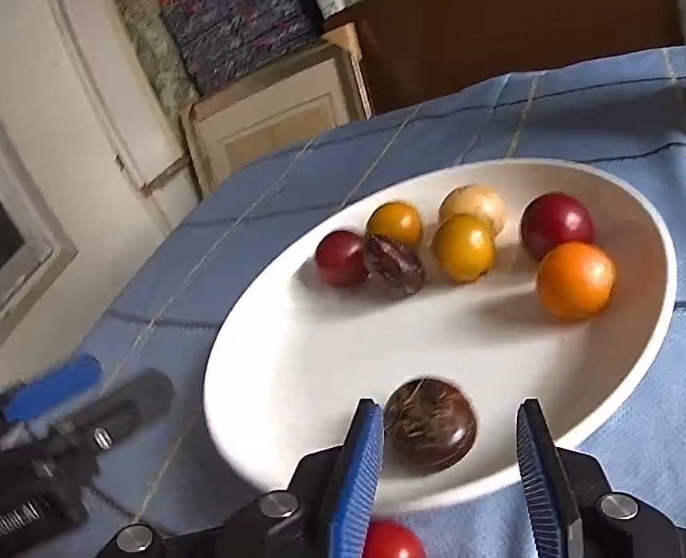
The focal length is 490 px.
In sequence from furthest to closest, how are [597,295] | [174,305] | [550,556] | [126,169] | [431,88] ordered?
1. [126,169]
2. [431,88]
3. [174,305]
4. [597,295]
5. [550,556]

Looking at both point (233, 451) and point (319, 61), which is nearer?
point (233, 451)

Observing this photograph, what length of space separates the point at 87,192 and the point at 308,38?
77.5 cm

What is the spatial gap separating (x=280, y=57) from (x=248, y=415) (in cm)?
126.2

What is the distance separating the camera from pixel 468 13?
1.002 m

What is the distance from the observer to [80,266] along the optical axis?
4.169 ft

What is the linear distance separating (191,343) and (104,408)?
9.50 inches

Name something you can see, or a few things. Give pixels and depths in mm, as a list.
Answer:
- white plate (640,321): 171 mm
- red tomato (393,556): 154 mm

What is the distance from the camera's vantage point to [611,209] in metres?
0.234

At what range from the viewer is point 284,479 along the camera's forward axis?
0.631 ft

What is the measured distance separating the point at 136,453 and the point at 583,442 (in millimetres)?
291

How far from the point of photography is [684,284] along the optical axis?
8.02 inches

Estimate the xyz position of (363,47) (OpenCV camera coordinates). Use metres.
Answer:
(0.030, -0.592, 1.166)

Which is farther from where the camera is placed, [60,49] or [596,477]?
[60,49]

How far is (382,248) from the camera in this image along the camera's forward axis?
0.288 metres

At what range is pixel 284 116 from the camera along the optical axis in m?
1.305

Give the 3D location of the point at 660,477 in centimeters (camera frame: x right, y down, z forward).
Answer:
(11.4, 7.5, 14.3)

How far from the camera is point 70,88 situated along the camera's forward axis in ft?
3.997
